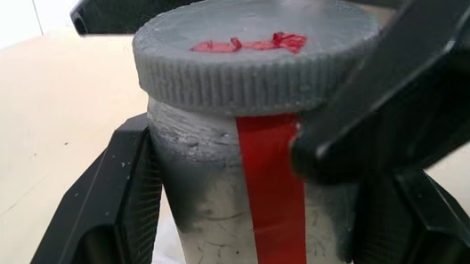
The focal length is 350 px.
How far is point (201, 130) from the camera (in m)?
0.062
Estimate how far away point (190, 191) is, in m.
0.069
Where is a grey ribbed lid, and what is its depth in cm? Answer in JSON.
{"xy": [248, 82], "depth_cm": 5.5}
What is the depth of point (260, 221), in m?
0.065
